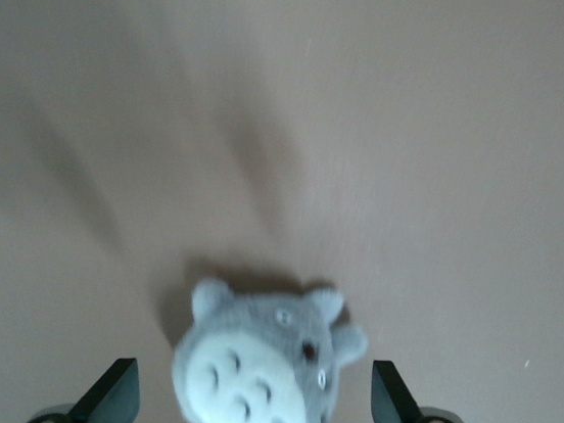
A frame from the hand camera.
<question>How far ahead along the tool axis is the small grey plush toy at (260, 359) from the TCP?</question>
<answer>2.8 cm</answer>
